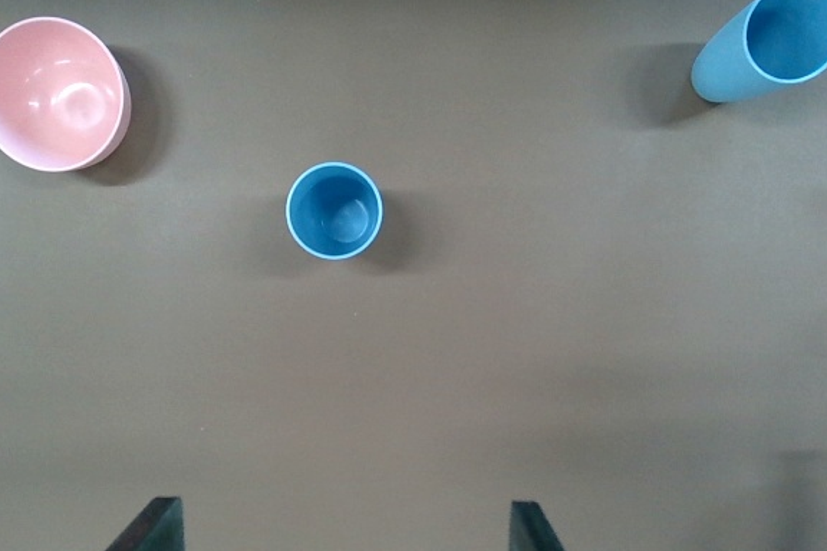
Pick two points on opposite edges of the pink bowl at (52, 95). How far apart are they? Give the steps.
Physical span: about 13.5 cm
Opposite edges: (53, 17), (53, 171)
Apparent span = 171 - 17 = 154 px
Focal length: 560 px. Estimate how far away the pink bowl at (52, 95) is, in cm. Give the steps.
Depth = focal length * physical span / apparent span = 560 * 13.5 / 154 = 49.1 cm
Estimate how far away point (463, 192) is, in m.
0.553
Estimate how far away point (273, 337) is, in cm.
57.3
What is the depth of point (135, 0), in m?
0.539
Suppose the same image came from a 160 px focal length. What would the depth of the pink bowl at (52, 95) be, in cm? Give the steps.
Depth = focal length * physical span / apparent span = 160 * 13.5 / 154 = 14.0 cm
